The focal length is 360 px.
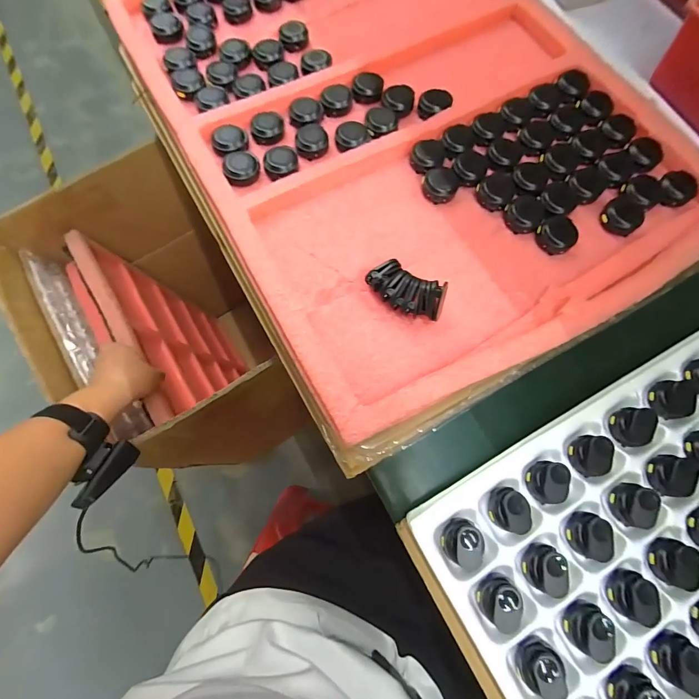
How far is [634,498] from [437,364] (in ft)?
0.59

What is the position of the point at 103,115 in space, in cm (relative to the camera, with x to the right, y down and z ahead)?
(-85.7, -81.3, 124.3)

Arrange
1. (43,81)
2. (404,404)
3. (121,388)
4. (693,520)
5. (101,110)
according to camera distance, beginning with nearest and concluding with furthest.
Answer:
(404,404), (693,520), (121,388), (101,110), (43,81)

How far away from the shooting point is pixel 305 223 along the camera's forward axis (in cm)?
29.4

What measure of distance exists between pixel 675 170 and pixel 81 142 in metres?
1.59

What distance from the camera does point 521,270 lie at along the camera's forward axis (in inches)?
11.24

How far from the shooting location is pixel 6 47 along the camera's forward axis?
1.44 metres

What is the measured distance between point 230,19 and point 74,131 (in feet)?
4.19

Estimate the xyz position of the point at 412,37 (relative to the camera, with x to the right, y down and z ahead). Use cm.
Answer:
(6.1, -30.6, 35.0)

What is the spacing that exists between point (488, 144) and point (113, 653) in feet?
4.13

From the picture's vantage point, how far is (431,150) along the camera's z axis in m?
0.31

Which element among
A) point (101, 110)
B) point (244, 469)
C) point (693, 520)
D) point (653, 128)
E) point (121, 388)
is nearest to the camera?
point (693, 520)

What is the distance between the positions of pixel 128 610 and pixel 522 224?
118.6cm

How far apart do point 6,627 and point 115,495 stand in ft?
1.28

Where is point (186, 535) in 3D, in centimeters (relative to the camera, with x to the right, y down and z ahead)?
(-43.7, 50.0, 95.8)

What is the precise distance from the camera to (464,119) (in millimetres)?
320

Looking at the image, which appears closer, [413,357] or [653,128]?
[413,357]

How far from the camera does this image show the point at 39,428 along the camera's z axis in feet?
1.04

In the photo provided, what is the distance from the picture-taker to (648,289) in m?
0.27

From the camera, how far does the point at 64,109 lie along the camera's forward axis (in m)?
1.28

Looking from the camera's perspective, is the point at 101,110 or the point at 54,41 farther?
the point at 54,41

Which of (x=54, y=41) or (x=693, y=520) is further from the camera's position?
(x=54, y=41)

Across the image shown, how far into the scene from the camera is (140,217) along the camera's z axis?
64.9 centimetres
